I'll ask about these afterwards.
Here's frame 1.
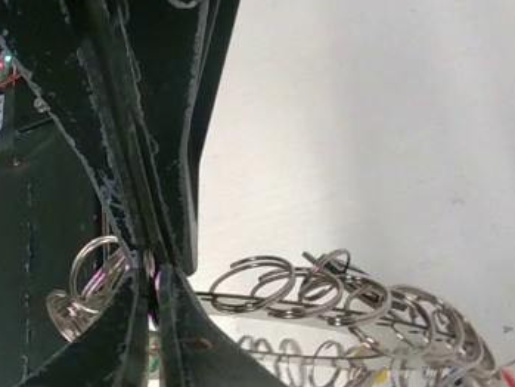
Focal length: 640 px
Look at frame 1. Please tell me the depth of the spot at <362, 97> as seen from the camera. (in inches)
Around 18 in.
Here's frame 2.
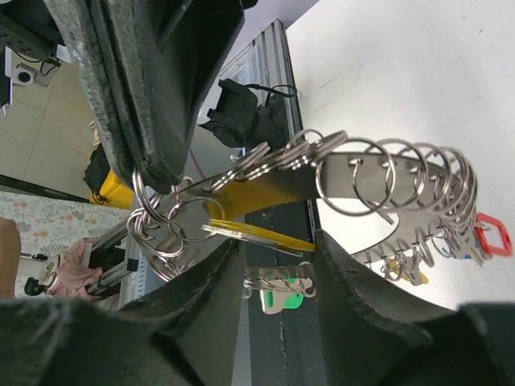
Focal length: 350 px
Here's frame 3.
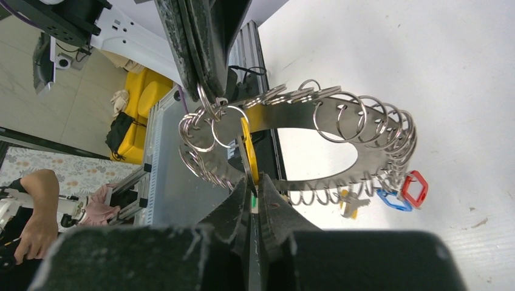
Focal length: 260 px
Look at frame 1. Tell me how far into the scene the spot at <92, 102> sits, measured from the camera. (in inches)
Around 5 in.
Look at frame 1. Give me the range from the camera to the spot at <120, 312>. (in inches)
Around 4 in.
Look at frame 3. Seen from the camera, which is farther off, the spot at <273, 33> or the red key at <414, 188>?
The spot at <273, 33>.
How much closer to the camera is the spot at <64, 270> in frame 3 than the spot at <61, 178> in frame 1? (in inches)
19 in.
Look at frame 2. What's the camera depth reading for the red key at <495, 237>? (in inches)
Around 12 in.
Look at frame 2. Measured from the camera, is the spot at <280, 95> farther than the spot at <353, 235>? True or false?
True.
